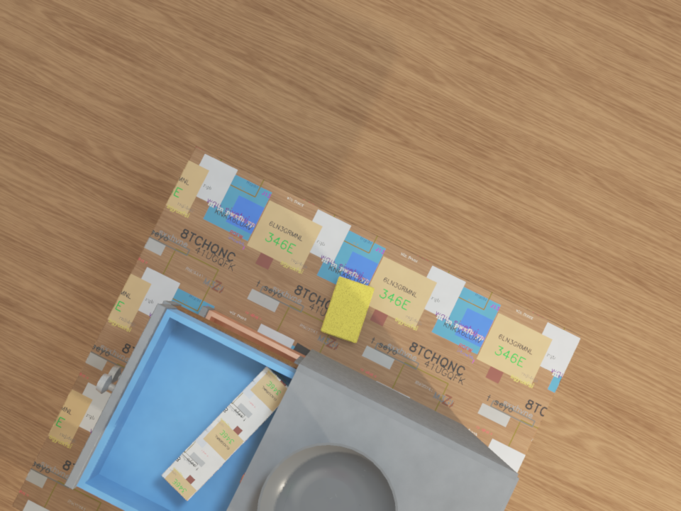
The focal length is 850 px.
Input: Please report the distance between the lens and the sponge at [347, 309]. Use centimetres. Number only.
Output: 155
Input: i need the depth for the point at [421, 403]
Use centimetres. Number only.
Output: 156
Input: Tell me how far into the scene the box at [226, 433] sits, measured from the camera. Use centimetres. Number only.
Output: 114
